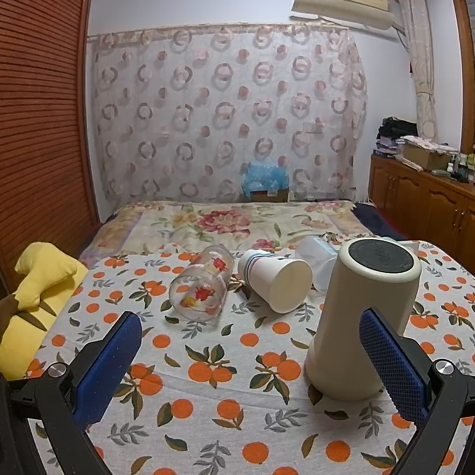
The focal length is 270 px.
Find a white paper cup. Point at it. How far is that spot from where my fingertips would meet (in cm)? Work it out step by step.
Where the fingertips would meet: at (251, 306), depth ≈ 13.1 cm
White paper cup: at (276, 279), depth ≈ 30.2 cm
Forward = object depth − fingertip depth = 30.2 − 13.1 = 17.1 cm
Right of the fingertips ≈ 2.8 cm
Down from the fingertips ≈ 1.4 cm
Distance = √(forward² + right² + down²) = √(17.1² + 2.8² + 1.4²) = 17.4 cm
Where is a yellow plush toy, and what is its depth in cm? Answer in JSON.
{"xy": [28, 310], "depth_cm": 39.4}
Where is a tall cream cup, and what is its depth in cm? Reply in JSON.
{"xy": [348, 325], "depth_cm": 18.3}
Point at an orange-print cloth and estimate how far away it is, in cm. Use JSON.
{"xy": [216, 415], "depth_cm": 19.9}
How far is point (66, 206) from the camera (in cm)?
97.3
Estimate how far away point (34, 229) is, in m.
0.737
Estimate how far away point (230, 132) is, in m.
2.066
